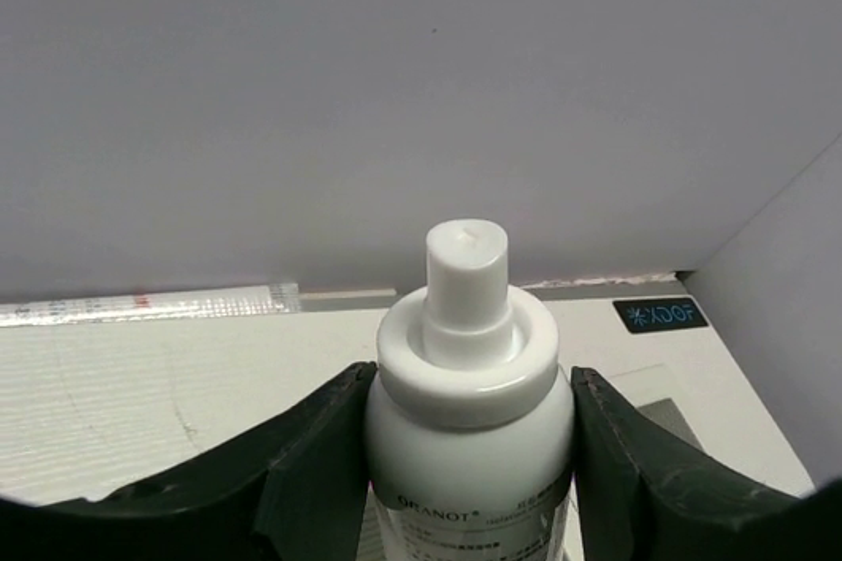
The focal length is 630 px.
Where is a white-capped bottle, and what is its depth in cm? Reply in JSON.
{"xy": [470, 408], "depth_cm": 10.6}
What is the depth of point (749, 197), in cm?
54.8
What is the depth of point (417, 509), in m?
0.117
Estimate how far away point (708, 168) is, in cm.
48.1
